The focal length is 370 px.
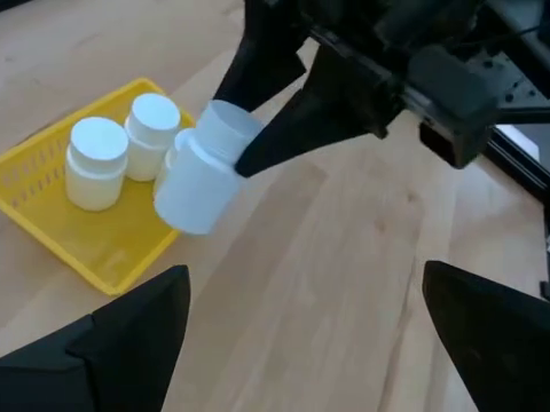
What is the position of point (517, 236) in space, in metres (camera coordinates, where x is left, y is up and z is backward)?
(-0.377, -0.047, -0.578)

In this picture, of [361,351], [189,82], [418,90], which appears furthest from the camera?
[189,82]

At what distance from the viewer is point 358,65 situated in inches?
6.36

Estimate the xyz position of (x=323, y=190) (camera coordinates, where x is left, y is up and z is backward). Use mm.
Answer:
(-56, 18, -429)

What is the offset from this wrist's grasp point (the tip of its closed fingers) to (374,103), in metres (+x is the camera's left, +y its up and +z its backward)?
(-0.036, 0.067, -0.059)

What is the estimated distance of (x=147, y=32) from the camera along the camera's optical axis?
42.2 cm

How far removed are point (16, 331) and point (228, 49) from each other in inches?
15.09

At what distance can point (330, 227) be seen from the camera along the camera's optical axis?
40.7cm

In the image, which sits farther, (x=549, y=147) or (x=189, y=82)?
(x=549, y=147)

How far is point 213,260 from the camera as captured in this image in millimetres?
324

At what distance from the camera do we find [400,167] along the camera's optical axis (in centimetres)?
52.1

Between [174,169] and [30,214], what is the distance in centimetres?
14.2

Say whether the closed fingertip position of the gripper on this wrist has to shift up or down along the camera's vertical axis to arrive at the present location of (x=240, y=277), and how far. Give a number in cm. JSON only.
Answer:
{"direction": "down", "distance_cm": 4.3}

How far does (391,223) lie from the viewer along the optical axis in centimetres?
45.5

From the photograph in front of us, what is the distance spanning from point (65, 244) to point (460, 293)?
273 mm

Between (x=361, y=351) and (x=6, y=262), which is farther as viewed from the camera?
(x=361, y=351)

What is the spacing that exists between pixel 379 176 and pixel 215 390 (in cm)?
33.3

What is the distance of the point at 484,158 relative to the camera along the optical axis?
2.139 ft

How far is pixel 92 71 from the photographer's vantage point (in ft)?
1.183

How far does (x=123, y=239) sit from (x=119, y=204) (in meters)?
0.032

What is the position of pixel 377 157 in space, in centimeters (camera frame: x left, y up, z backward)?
(-13.9, 6.6, -50.7)

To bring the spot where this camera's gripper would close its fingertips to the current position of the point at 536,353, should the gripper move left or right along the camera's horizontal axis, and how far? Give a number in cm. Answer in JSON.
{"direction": "right", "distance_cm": 3.9}

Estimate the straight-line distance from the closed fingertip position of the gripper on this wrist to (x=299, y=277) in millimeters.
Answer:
252

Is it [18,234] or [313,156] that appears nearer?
[18,234]

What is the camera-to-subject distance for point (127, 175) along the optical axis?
0.315 metres

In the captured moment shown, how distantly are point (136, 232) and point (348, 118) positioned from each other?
0.197 m

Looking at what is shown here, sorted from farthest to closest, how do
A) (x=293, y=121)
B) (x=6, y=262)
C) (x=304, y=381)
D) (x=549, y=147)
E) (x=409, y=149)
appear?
(x=549, y=147), (x=409, y=149), (x=304, y=381), (x=6, y=262), (x=293, y=121)
